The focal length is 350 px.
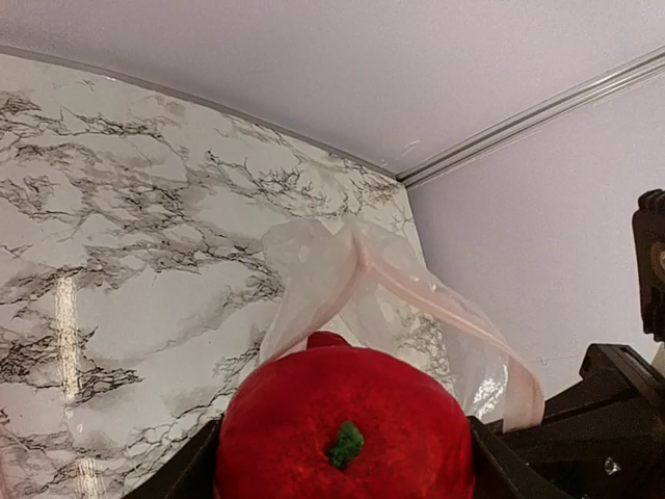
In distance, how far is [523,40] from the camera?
0.40m

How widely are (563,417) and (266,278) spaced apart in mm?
336

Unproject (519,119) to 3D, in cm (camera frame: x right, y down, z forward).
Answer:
(35.4, -27.0, 59.3)

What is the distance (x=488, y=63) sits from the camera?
1.489 feet

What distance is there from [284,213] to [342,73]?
21.1 cm

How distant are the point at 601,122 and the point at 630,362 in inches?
24.22

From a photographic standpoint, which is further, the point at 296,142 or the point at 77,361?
the point at 296,142

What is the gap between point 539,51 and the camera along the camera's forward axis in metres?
0.43

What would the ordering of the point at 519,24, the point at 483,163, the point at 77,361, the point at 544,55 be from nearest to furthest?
the point at 77,361 < the point at 519,24 < the point at 544,55 < the point at 483,163

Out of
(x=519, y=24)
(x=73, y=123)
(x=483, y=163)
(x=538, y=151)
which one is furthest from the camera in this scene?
(x=483, y=163)

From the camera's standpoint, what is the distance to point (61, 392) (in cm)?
19.8

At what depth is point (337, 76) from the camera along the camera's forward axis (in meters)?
0.45

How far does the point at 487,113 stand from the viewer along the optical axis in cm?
58.3

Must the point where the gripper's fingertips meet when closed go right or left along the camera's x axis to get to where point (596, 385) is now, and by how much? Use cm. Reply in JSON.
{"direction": "right", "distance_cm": 10.2}

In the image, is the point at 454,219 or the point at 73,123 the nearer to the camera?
the point at 73,123

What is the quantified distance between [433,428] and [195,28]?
16.56 inches

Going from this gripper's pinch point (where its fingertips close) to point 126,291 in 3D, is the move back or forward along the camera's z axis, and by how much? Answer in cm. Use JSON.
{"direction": "forward", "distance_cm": 17.5}

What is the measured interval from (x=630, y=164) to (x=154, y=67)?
76.4 cm

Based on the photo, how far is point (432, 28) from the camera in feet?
1.25

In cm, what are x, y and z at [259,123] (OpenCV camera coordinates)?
(-11.4, -18.9, 46.7)

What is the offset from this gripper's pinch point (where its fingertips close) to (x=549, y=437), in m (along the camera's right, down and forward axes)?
(0.072, 0.010, 0.003)

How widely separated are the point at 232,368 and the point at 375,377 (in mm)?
278

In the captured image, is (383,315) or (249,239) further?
(383,315)

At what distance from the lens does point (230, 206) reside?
0.39 meters

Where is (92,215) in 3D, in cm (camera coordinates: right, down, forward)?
(-22.2, -3.6, 26.2)

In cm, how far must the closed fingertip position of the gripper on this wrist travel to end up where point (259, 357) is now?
27.5

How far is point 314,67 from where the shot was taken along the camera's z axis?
1.373 feet
